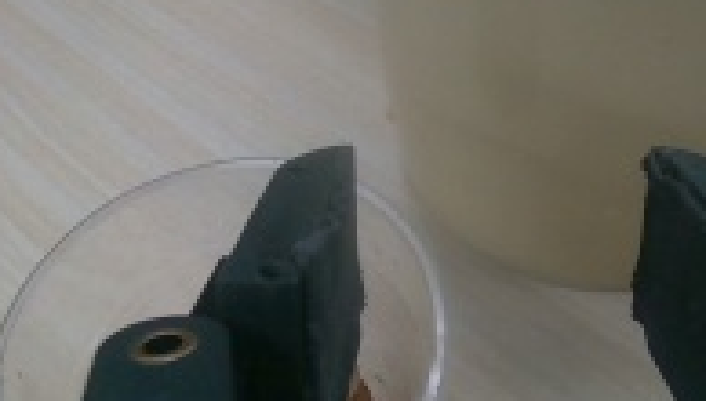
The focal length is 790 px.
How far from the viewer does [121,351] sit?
0.071 meters

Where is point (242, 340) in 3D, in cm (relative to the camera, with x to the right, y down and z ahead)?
(-1.0, 1.3, 7.5)

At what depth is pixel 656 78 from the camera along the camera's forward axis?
0.159 m

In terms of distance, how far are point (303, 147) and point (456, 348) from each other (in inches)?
3.57

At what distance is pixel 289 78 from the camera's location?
0.972 ft

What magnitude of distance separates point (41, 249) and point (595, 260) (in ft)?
0.565

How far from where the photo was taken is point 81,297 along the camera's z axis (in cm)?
17.5

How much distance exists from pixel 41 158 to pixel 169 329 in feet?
0.771

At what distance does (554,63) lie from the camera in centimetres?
16.3

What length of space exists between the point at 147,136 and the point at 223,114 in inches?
1.08

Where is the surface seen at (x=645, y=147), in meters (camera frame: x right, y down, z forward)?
(0.068, -0.012, 0.177)

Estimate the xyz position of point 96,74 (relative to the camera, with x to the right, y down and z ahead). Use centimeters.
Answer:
(-9.7, -4.9, 31.0)

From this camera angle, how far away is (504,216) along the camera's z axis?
218 mm

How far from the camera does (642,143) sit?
176 millimetres

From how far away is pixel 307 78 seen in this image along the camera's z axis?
0.295 meters

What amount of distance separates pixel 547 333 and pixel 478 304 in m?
0.022

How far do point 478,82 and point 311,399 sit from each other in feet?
0.380

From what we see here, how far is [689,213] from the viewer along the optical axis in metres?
0.085
